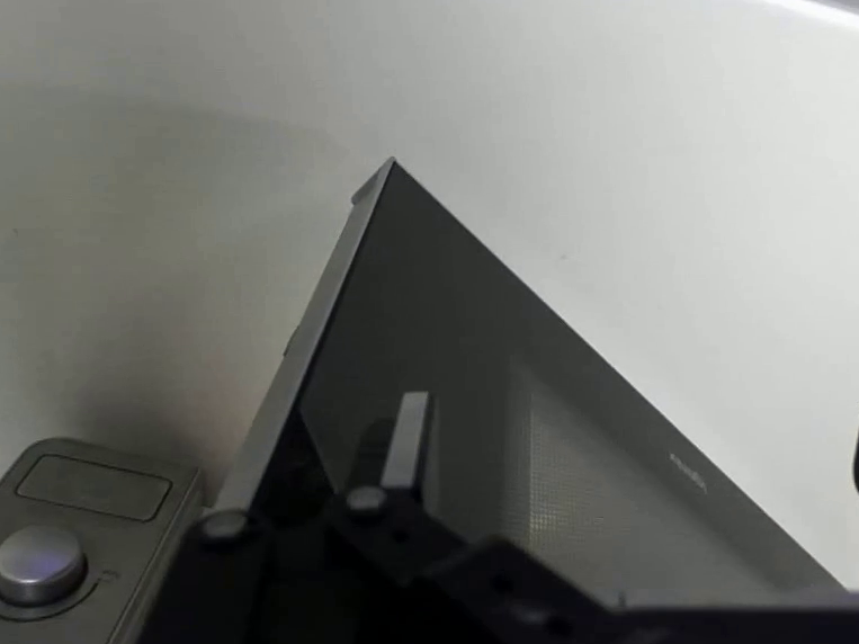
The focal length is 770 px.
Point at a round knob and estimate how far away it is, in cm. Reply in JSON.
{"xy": [41, 554], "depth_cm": 30.4}
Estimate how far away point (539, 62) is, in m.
0.281
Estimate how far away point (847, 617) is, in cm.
8.6
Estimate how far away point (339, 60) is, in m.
0.282
